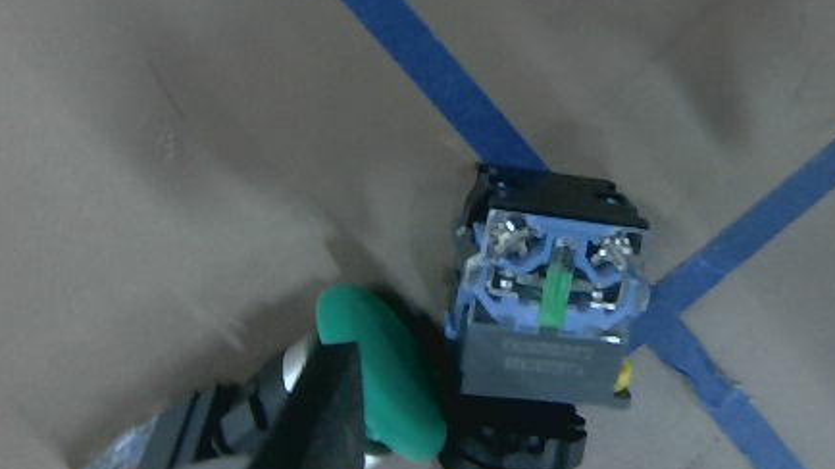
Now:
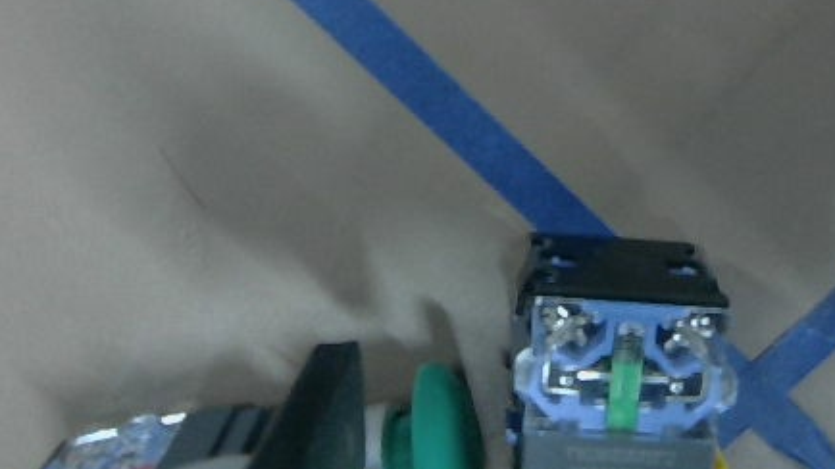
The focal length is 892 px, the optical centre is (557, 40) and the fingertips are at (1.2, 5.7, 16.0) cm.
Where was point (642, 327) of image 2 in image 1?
[576, 241]
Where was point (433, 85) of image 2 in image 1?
[404, 25]
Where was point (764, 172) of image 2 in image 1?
[680, 126]
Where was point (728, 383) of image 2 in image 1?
[641, 293]
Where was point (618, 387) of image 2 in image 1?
[551, 291]
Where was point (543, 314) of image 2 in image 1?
[493, 226]
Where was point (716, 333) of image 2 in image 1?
[634, 252]
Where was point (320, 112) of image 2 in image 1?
[301, 42]
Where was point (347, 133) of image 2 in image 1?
[323, 63]
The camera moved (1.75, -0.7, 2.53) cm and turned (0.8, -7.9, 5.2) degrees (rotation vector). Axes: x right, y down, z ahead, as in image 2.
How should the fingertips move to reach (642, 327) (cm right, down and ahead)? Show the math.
In image 1: (576, 241)
Lens distortion: small
With the camera's turn undone = (576, 241) rotated by (-0.8, 7.9, -5.2) degrees = (719, 249)
Parallax in y = 249 - 327 = -78 px
Pixels from centre = 249 - 40 = 209 px
Depth = (focal length × move down - pixels from centre × move ahead) / parallax = (892 × (-0.7) - 209 × 2.53) / (-78) = (-624.4 - 528.77) / (-78) = -1153.17 / (-78) = 14.8 cm
Right of the camera = (x - centre x) × depth / focal length = (642 - 557) × 14.8 / 892 = 1.4 cm
Down from the camera = (y - centre y) × depth / focal length = (327 - 40) × 14.8 / 892 = 4.8 cm
From the fingertips = (right, down, depth) - fingertips = (1.4, 4.8, 14.8) - (1.2, 5.7, 16.0) = (0.2, -0.9, -1.2) cm
Between the fingers? maybe
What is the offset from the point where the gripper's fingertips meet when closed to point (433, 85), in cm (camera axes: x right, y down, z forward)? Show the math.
In image 1: (404, 25)
Lens distortion: small
With the camera's turn undone = (404, 25) rotated by (-0.8, 7.9, -5.2) degrees = (528, 46)
Parallax in x = 528 - 433 = 95 px
Pixels from centre = 528 - 557 = -29 px
Depth = (focal length × move right - pixels from centre × move ahead) / parallax = (892 × 1.75 - (-29) × 2.53) / 95 = (1561 - (-73.37)) / 95 = 1634.37 / 95 = 17.2 cm
Right of the camera = (x - centre x) × depth / focal length = (433 - 557) × 17.2 / 892 = -2.4 cm
Down from the camera = (y - centre y) × depth / focal length = (85 - 40) × 17.2 / 892 = 0.9 cm
From the fingertips = (right, down, depth) - fingertips = (-2.4, 0.9, 17.2) - (1.2, 5.7, 16.0) = (-3.6, -4.8, 1.2) cm
Between the fingers? no
